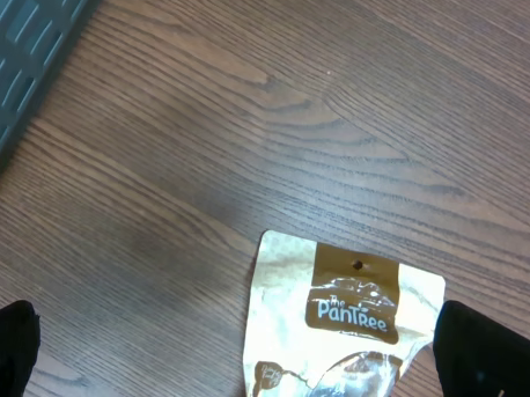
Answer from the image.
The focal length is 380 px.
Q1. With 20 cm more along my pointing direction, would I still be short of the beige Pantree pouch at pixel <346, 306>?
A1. No.

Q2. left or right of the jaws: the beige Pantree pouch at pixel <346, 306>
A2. It's right for the beige Pantree pouch at pixel <346, 306>.

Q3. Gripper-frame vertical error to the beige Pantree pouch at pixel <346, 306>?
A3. For the arm to point straight at the beige Pantree pouch at pixel <346, 306>, its up/down shift in the tool frame is 13.0 cm down.

